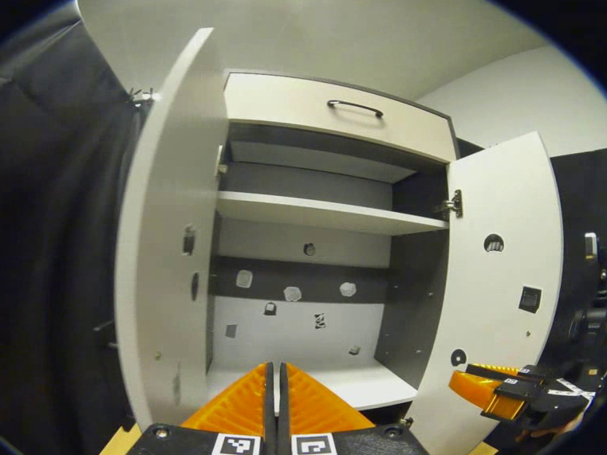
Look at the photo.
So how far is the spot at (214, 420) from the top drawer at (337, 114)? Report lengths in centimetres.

47.8 centimetres

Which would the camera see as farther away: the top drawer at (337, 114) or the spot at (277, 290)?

the spot at (277, 290)

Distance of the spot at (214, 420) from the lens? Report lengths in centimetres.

5.7 centimetres

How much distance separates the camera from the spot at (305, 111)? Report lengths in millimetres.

405 millimetres

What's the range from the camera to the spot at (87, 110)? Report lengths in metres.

0.558 metres

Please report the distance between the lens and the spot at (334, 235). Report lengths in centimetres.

62.5 centimetres

